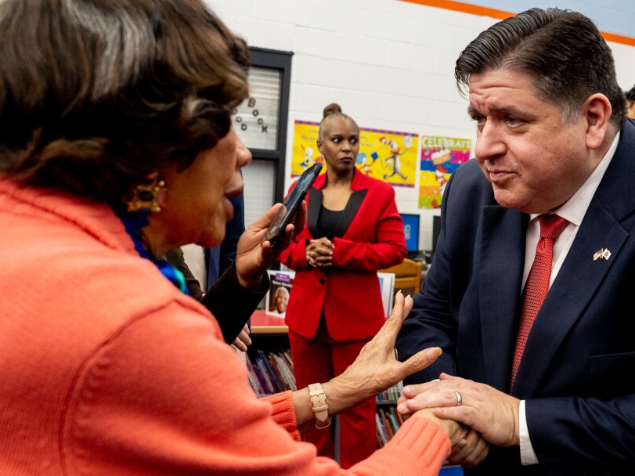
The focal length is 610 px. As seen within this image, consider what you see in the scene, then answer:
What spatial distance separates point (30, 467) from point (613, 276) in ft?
3.50

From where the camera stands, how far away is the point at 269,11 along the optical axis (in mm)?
4295

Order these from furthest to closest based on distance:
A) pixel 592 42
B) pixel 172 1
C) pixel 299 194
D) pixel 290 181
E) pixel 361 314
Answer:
pixel 290 181 → pixel 361 314 → pixel 299 194 → pixel 592 42 → pixel 172 1

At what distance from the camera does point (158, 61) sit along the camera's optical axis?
0.75 metres

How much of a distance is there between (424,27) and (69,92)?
4.38m

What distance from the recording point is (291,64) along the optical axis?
172 inches

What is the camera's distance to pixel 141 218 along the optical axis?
839 mm

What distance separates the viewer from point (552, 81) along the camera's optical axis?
1.24 metres

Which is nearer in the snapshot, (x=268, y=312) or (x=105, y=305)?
(x=105, y=305)

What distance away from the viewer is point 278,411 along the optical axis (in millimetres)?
1262

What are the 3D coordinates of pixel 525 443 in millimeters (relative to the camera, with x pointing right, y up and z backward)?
(426, -420, -1250)

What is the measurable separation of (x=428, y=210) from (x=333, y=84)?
1240mm

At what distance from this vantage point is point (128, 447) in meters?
0.68

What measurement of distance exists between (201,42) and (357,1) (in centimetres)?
402

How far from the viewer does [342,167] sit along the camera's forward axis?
323cm

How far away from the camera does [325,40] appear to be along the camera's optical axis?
14.6 ft

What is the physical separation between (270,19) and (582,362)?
3.66m

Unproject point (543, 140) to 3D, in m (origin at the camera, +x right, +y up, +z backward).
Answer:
(0.47, 0.20, -1.27)

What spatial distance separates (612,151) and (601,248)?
0.23 m

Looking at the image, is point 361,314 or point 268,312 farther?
point 268,312

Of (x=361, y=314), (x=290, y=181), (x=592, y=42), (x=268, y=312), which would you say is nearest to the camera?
(x=592, y=42)

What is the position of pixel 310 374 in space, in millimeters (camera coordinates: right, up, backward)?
(-36, -706, -3164)

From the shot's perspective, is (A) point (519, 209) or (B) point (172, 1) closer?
(B) point (172, 1)
